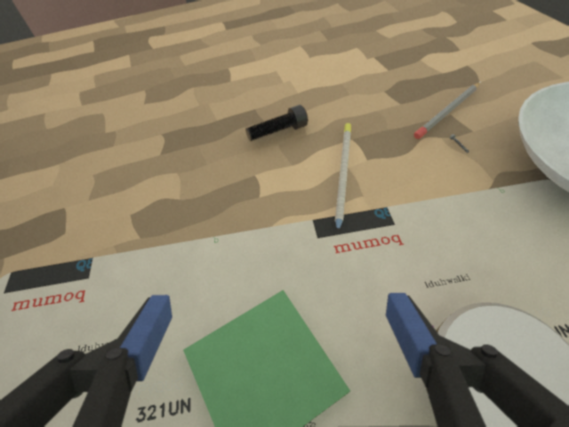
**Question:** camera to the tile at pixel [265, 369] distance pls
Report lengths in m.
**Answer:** 0.233m.

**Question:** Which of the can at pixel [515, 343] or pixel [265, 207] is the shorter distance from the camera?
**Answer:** The can at pixel [515, 343].

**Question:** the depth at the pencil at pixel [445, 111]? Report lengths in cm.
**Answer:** 38.0cm.

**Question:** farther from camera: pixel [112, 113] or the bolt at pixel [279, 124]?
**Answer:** Pixel [112, 113].

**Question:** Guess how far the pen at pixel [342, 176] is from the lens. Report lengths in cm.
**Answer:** 33.1cm.

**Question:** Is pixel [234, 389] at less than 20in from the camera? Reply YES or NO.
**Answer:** YES.

